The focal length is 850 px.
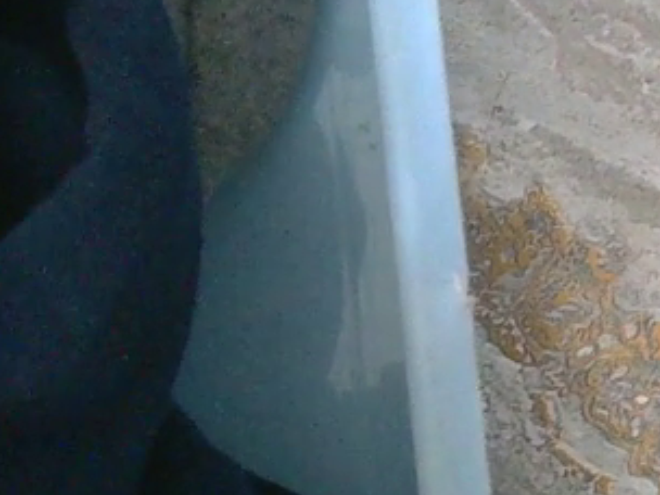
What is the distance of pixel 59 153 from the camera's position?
10.5cm

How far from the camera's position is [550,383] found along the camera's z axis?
15.2 centimetres

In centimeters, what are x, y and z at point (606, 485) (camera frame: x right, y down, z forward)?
(5.1, 4.4, 15.0)

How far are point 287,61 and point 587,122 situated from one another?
55 millimetres

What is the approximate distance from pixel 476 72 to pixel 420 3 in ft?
0.270

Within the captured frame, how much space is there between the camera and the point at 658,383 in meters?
0.149

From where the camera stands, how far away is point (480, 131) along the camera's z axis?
0.509ft

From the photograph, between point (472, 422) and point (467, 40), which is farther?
point (467, 40)

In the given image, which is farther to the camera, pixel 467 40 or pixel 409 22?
pixel 467 40

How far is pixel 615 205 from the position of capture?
151 mm

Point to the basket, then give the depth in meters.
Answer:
(396,124), 0.076 meters

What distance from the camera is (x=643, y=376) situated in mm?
149

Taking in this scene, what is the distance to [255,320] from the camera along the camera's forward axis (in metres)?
0.153

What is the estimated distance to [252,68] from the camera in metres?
0.147

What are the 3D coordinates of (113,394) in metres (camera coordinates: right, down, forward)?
(-0.022, 0.015, 0.092)

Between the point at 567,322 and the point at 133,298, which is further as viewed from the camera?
the point at 567,322

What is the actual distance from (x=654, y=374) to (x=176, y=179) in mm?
95
